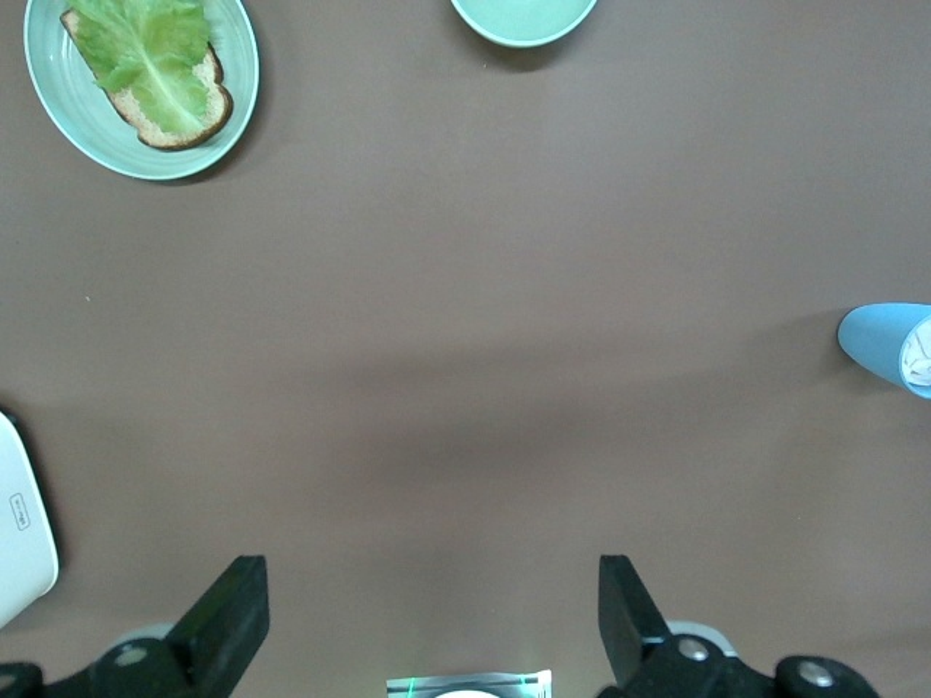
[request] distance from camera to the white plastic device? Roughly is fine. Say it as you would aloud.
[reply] five hundred seventy-four millimetres
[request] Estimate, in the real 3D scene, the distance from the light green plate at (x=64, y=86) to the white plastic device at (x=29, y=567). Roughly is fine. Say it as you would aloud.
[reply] four hundred seventy-three millimetres
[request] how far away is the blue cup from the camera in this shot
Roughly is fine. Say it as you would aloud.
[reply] four hundred ninety-seven millimetres
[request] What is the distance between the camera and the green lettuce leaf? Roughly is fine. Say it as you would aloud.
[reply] four hundred seventy-eight millimetres
